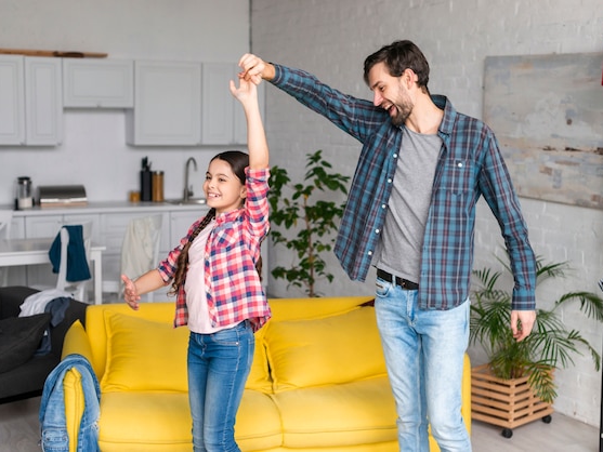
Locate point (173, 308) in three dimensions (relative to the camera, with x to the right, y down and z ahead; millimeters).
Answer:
(-588, 381, 4084)

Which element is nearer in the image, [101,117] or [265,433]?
[265,433]

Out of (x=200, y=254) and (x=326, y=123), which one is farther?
(x=326, y=123)

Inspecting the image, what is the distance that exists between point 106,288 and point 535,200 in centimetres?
327

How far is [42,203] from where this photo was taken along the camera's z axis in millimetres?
7275

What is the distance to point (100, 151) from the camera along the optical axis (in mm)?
7852

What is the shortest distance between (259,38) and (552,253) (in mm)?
4203

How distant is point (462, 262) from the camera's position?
9.28 ft

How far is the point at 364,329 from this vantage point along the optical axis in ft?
13.2

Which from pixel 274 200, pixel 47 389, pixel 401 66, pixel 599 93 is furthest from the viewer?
pixel 274 200

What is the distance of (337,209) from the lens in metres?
6.49

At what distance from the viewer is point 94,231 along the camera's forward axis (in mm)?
7343

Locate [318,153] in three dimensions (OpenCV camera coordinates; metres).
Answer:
(0.12, -0.53, 6.38)

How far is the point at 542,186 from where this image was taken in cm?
498

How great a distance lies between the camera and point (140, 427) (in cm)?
338

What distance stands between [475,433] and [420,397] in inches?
68.1

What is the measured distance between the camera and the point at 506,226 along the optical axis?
2.80 m

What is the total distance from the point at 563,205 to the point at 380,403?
1.88 m

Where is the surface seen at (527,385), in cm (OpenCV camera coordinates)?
(120, 85, 469)

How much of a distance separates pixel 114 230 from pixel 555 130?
397cm

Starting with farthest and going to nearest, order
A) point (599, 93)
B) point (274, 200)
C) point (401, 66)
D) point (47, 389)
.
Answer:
point (274, 200) > point (599, 93) > point (47, 389) > point (401, 66)

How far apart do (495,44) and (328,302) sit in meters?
2.07
